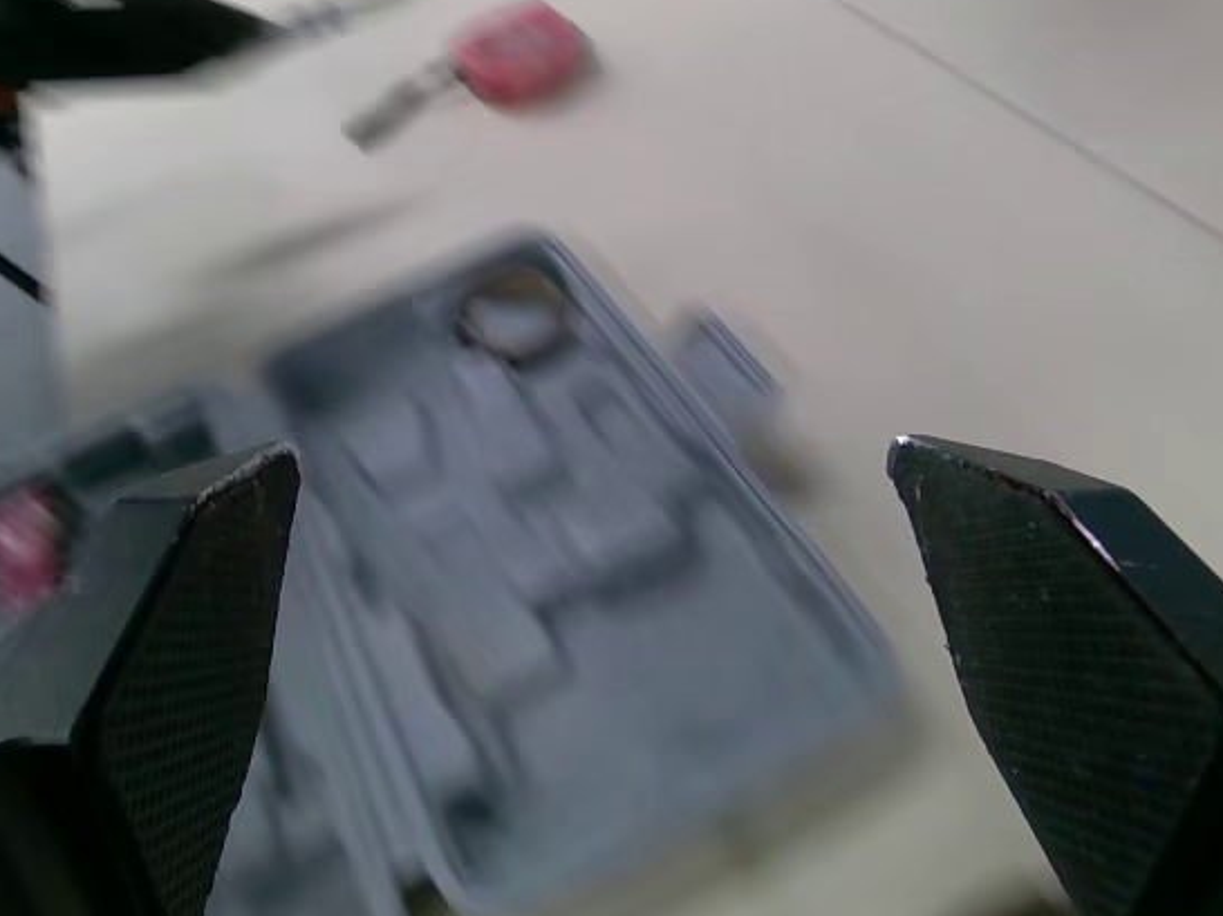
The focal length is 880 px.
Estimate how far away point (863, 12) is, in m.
0.42
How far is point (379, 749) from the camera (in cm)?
21.6
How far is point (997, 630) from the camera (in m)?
0.08
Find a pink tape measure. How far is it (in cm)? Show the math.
Position in the image: (523, 54)
Edges: (352, 119), (580, 32)
Size in pixels = √((580 - 352)² + (119 - 32)²) = 244 px
Physical size ≈ 12.0 cm
Distance from the camera = focal length × physical size / size in pixels = 880 × 12.0 / 244 = 43.3 cm
